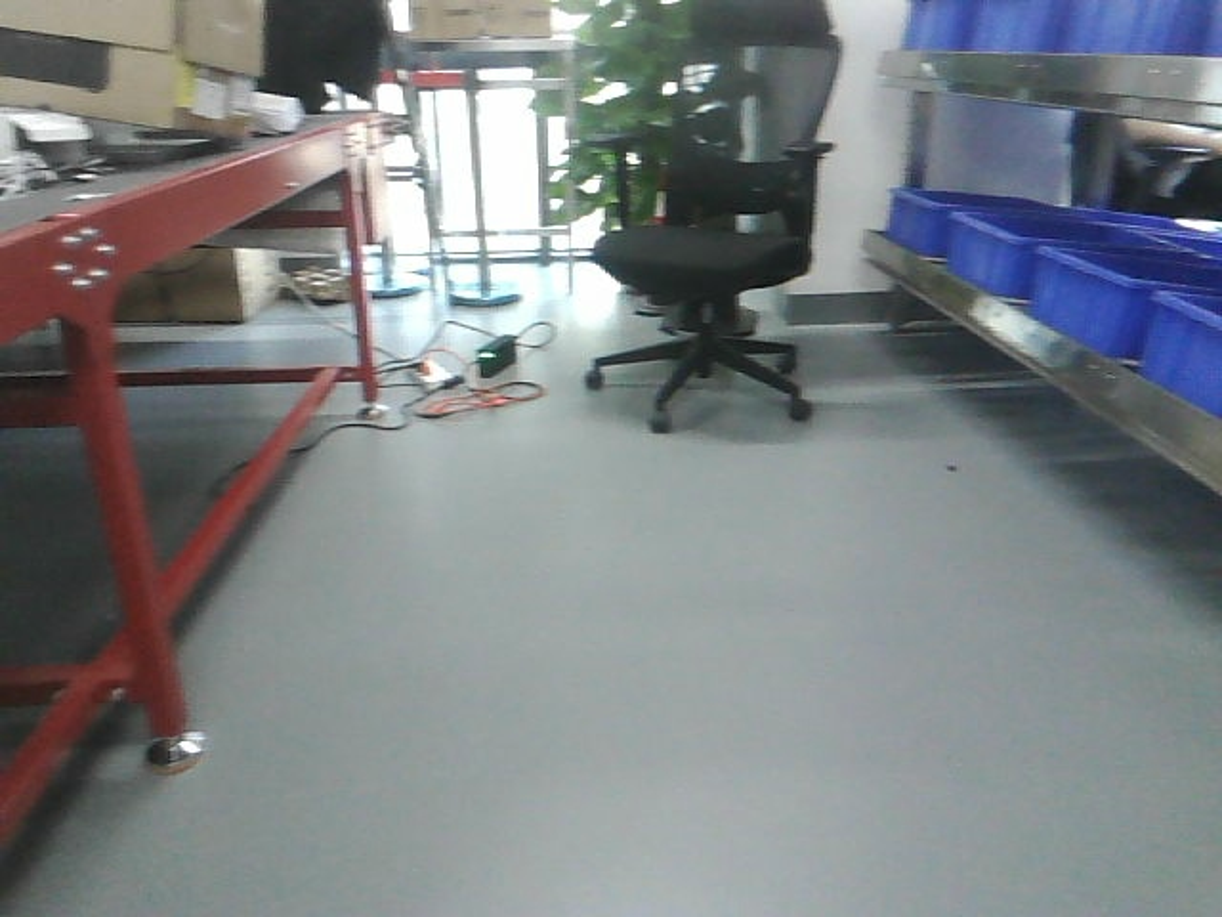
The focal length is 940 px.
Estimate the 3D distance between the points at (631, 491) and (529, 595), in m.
0.540
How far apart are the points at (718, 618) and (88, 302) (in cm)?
115.2
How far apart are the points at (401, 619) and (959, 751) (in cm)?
97.2
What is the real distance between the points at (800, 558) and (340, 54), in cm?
191.0
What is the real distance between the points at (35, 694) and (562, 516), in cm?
107.5
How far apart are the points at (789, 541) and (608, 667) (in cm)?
53.4
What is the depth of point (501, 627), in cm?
172.4
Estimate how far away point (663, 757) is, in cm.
138.9
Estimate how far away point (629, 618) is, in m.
1.745
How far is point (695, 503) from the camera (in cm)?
217.6
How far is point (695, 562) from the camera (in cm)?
195.8
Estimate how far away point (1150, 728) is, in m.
1.392
